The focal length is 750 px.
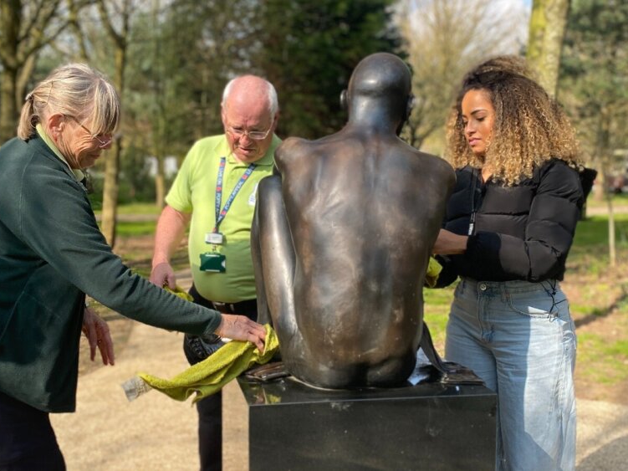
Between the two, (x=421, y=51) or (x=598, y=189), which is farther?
(x=598, y=189)

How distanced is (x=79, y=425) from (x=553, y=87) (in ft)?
17.3

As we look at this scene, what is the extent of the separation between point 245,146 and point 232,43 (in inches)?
532

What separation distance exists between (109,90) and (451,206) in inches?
54.7

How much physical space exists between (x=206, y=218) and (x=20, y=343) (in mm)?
1168

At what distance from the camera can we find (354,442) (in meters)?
2.37

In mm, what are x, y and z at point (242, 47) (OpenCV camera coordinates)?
(-1526, -4038, 16125)

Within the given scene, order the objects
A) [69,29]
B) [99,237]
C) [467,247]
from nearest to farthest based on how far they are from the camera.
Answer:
[99,237], [467,247], [69,29]

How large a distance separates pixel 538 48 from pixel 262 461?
6.38m

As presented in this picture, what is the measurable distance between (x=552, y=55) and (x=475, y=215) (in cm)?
524

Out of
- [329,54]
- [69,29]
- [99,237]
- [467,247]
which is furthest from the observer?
[329,54]

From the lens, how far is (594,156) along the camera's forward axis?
64.1ft

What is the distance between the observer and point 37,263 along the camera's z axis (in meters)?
2.29

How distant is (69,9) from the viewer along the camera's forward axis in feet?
39.2

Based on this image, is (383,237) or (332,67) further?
(332,67)

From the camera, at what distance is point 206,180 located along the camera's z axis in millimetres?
3365

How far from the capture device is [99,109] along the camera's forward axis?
227 cm

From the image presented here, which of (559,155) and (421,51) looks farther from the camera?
(421,51)

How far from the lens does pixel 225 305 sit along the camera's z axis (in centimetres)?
332

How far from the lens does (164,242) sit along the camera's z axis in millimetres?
3392

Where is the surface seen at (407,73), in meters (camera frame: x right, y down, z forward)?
(0.31, -0.54, 2.50)

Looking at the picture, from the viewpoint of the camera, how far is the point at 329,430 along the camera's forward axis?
2355mm

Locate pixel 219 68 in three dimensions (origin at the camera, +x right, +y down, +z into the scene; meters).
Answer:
(-2.06, -3.65, 16.37)
